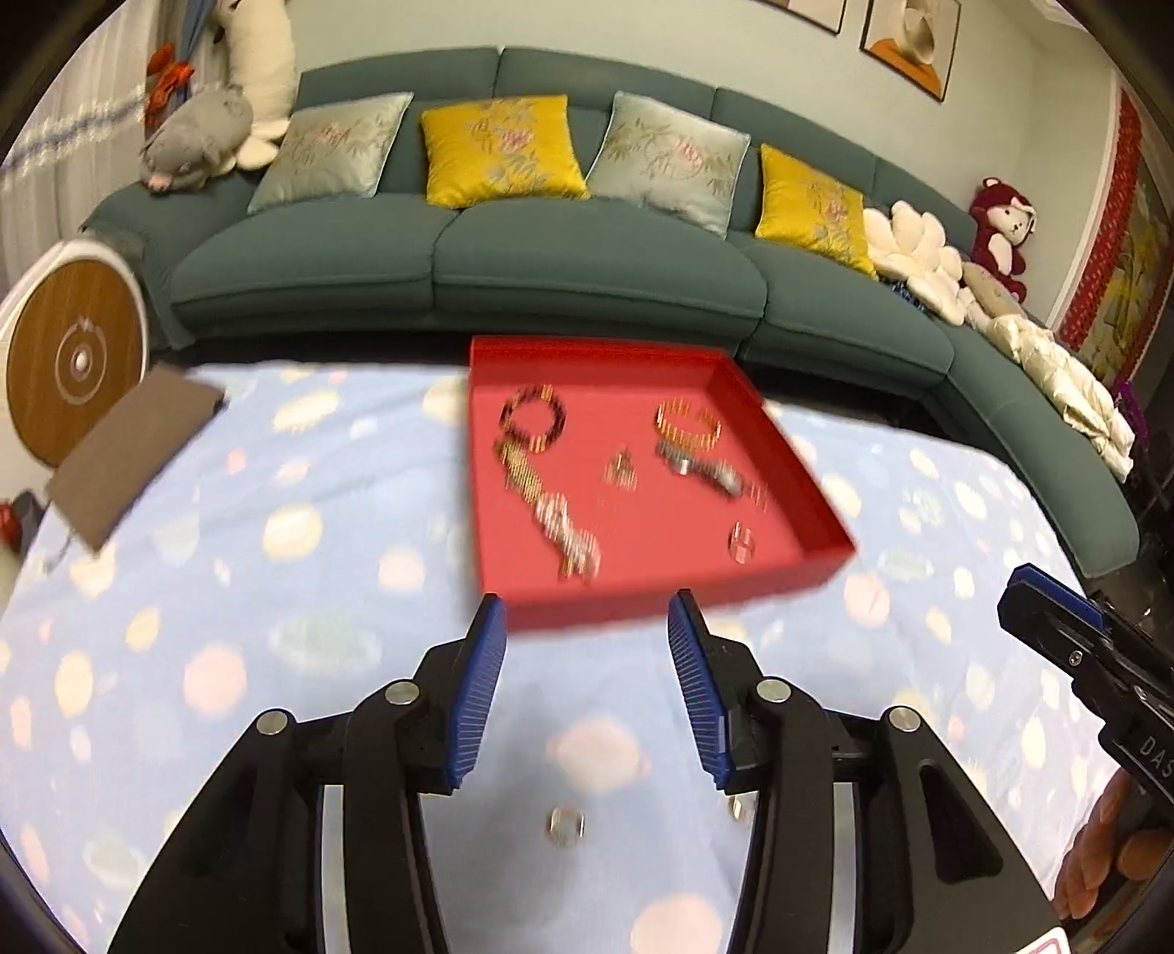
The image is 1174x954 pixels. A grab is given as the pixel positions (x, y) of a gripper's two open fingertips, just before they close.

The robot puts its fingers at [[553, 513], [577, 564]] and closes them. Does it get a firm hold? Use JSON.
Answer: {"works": false, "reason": "too_narrow"}

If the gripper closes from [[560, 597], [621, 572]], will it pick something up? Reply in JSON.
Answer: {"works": false, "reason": "misses"}

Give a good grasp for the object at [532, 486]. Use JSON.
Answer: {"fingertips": [[511, 517], [577, 499]]}

